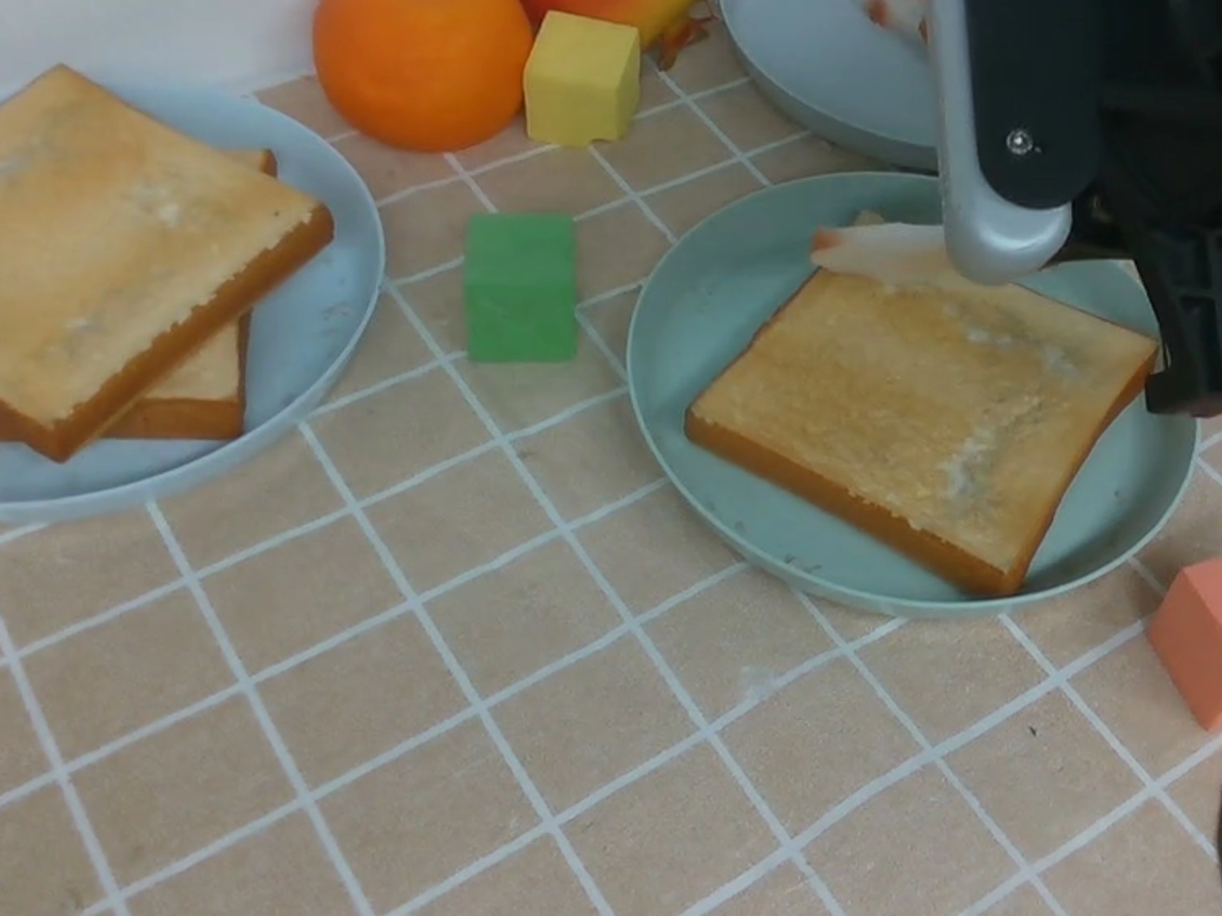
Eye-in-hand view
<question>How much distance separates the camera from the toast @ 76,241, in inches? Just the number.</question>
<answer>18.0</answer>
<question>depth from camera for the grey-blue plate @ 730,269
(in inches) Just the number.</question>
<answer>20.4</answer>
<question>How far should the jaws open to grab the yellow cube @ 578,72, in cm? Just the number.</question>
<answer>4.2</answer>
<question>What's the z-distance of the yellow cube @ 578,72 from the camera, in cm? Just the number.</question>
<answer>53.9</answer>
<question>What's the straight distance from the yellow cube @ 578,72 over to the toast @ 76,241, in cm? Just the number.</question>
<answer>17.9</answer>
